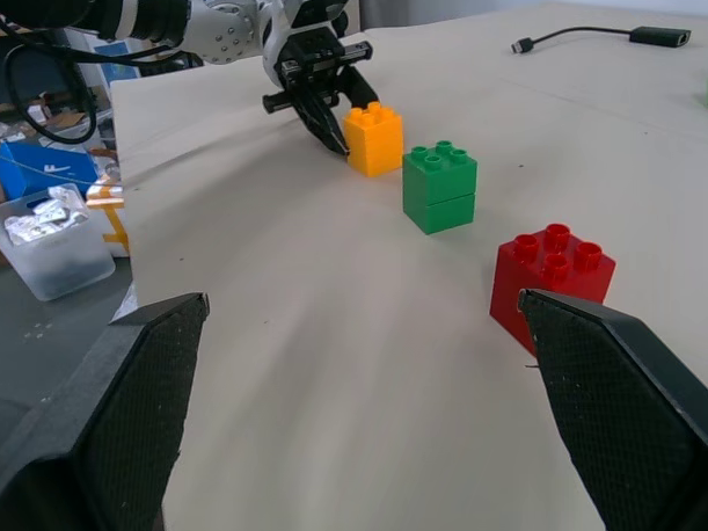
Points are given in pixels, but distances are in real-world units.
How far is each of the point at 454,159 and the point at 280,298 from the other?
0.118 metres

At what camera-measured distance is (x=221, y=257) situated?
0.859 feet

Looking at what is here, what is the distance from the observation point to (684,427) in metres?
0.059

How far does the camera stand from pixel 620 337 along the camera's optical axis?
2.86 inches

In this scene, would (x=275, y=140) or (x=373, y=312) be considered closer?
(x=373, y=312)

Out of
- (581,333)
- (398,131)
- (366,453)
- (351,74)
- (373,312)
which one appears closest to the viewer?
(581,333)

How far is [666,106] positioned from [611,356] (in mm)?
411

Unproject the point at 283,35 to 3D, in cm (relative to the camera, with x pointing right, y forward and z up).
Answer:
(-5.4, 34.7, 17.5)

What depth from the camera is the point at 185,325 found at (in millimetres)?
89

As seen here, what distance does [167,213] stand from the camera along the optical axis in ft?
1.017

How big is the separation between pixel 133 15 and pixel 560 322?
1.178ft

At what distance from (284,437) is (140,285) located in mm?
129

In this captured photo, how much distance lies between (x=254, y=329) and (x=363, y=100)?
0.238 meters

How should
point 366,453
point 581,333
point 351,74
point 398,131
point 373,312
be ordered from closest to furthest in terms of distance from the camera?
point 581,333
point 366,453
point 373,312
point 398,131
point 351,74

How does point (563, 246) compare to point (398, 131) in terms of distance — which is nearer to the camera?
point (563, 246)

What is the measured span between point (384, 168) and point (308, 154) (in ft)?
0.244

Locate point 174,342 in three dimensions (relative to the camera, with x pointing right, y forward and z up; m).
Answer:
(-0.033, 0.083, -0.014)

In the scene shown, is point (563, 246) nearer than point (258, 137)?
Yes

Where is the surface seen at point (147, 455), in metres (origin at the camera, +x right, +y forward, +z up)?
(-0.032, 0.069, -0.029)

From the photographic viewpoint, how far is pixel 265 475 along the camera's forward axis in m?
0.153

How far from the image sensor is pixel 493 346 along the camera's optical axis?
0.191 meters

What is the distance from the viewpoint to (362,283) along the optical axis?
0.232m

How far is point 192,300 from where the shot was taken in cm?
9.2
